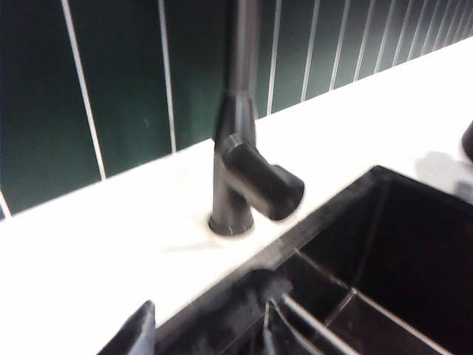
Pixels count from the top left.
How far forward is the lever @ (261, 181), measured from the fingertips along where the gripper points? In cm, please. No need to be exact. around 16 cm
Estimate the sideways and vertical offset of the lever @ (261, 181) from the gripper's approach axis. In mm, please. right 22 mm, down 48 mm
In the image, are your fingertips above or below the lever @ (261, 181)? below
